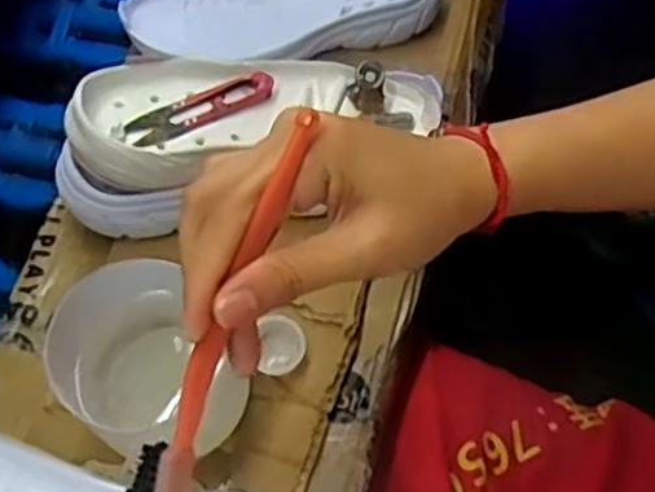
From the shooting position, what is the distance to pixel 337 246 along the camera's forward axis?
0.276 metres

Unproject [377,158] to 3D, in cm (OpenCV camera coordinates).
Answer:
(1.8, -3.1, 28.2)

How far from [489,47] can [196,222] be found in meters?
0.409

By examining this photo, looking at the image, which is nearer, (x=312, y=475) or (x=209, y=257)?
(x=209, y=257)

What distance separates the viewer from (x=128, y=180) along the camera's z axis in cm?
46.9

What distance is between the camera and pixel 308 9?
61.4 cm

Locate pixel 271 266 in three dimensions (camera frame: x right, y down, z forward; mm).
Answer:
(-20, 7, 276)

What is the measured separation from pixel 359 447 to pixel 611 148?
0.761ft

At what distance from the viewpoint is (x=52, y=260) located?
0.520 m

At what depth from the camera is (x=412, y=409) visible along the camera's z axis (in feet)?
1.687

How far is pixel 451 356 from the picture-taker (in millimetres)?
562

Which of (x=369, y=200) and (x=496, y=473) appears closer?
(x=369, y=200)

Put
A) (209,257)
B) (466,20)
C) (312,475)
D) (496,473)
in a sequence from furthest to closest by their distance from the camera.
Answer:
(466,20), (496,473), (312,475), (209,257)

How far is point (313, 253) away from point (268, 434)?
21.3 cm

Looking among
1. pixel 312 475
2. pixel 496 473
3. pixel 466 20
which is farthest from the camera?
pixel 466 20

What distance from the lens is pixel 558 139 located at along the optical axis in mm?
318

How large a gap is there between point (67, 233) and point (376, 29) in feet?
0.889

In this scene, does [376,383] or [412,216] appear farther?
[376,383]

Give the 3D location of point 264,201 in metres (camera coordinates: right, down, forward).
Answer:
(-0.022, -0.016, 0.273)

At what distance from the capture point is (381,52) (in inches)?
24.01

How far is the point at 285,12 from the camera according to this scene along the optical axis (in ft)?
2.008

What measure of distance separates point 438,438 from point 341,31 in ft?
0.994
